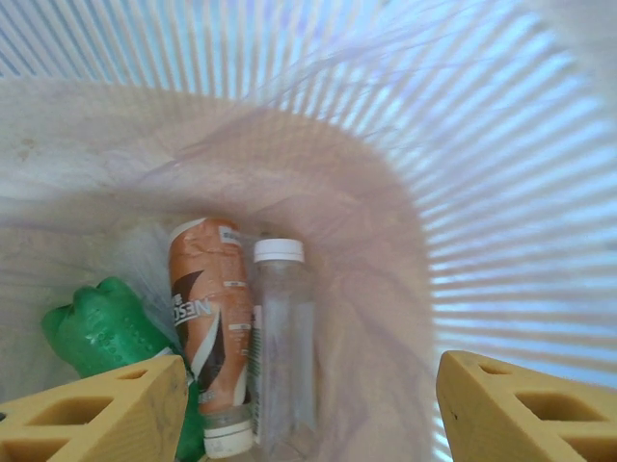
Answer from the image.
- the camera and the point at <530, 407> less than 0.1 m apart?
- Yes.
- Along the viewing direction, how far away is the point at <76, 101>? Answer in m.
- Approx. 0.161 m.
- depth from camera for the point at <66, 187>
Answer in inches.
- Approx. 8.7 in.
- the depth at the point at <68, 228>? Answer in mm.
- Approx. 259 mm.
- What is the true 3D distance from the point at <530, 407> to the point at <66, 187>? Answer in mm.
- Approx. 243 mm.
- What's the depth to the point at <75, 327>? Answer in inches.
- Approx. 10.0 in.
